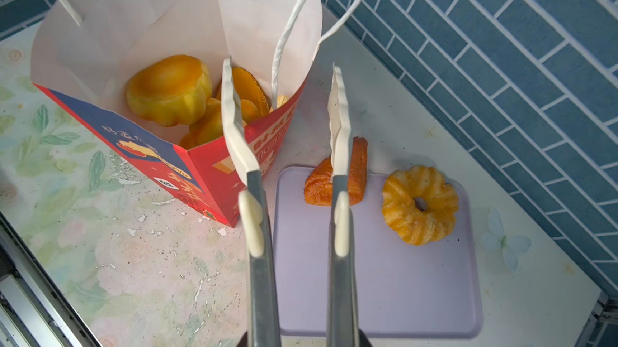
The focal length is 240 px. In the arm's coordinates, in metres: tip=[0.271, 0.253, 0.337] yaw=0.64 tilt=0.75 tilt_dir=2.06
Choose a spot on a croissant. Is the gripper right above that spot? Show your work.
Croissant: pixel (316, 187)
Where the gripper would land: (297, 343)
Offset right in the picture ≈ 0.074 m
Offset up in the picture ≈ 0.159 m
Picture right, in the arm's axes = (cos(yaw), sin(yaw)) = (cos(0.64), sin(0.64)) = (0.802, 0.597)
Picture up, in the arm's axes = (-sin(yaw), cos(yaw)) = (-0.597, 0.802)
Move = offset right × picture right + offset up × picture up = 0.074 × (0.802, 0.597) + 0.159 × (-0.597, 0.802) = (-0.036, 0.172) m
Target = tip + move = (0.271, 0.253) + (-0.036, 0.172) = (0.235, 0.425) m
Length of the move = √((-0.036)² + 0.172²) = 0.176 m
Lined up (within 0.02 m)? 0.176 ≥ 0.02, so no
